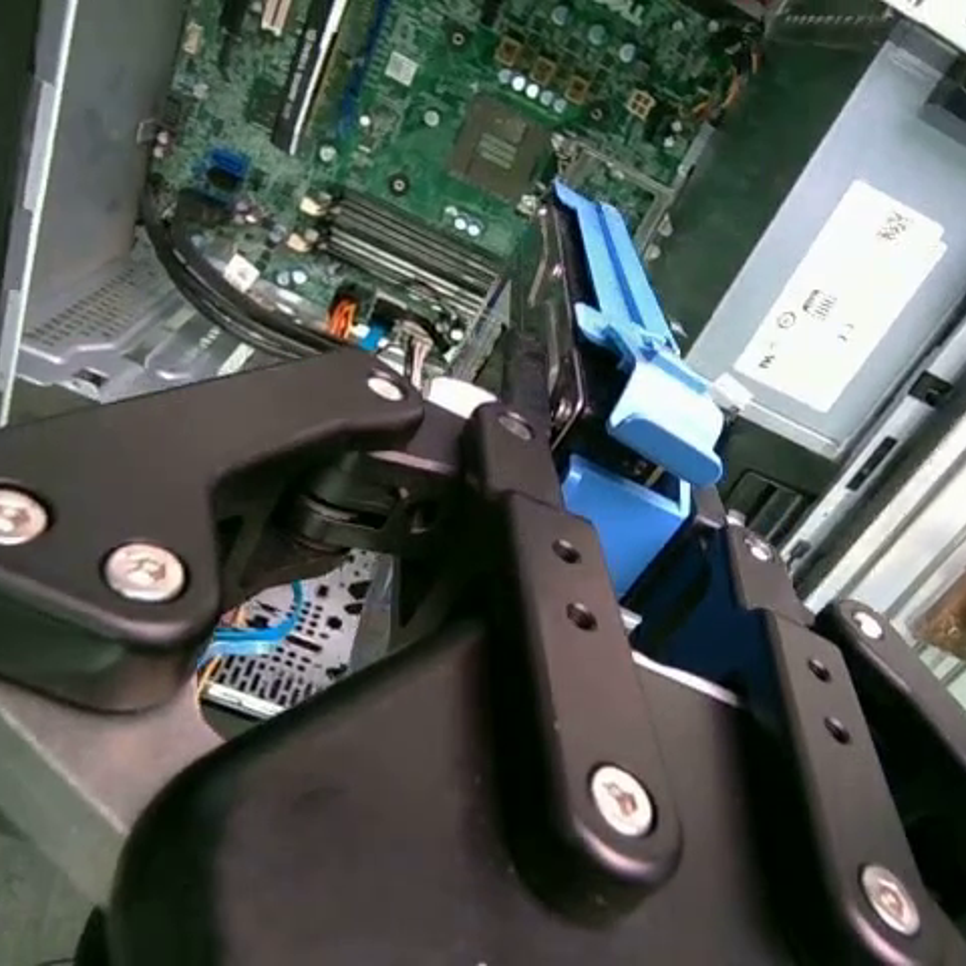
If an outpainting tool extended the scene outward past the processor chip at pixel (500, 149), away from the blue bracket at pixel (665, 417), which border would grow, left or right?
(1) left (2) right
(1)

To turn away from the blue bracket, should the wrist camera pan left or right?
(1) left (2) right
(1)

Pulled directly away from the camera, would the blue bracket lead the way ahead of the processor chip at pixel (500, 149)?
(1) no (2) yes
(1)

